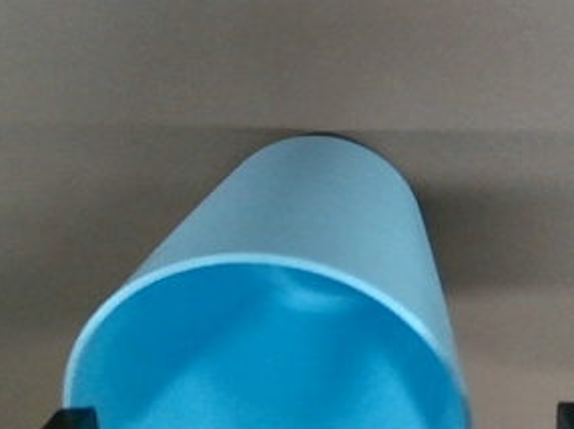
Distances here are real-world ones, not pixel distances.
distance from point (504, 225) to point (161, 109) is roughly 100 mm
In this image, the depth of point (376, 169) is roughly 197 mm.
The 3D distance between point (189, 385) and point (376, 169) comes to 70 mm.
Relative to the camera, point (275, 233) sits at a depth of 145 mm.
From the lens, point (504, 225) is about 213 mm away.
